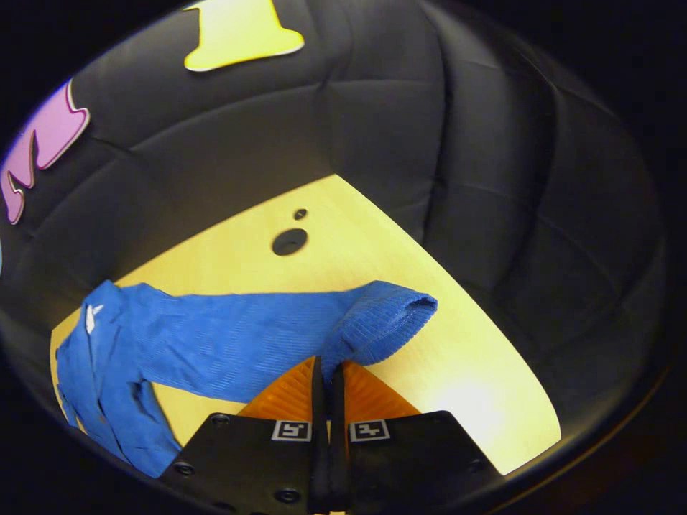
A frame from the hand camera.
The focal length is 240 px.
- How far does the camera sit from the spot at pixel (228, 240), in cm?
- It's about 34 centimetres away.
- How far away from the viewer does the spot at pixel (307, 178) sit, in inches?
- The camera is 16 inches from the spot at pixel (307, 178).
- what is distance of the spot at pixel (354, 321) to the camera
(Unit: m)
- It's roughly 0.15 metres from the lens.
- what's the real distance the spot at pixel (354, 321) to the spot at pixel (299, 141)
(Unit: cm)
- My estimate is 34 centimetres.
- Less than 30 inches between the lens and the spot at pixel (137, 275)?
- Yes
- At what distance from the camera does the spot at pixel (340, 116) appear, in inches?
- The spot at pixel (340, 116) sits about 13 inches away.
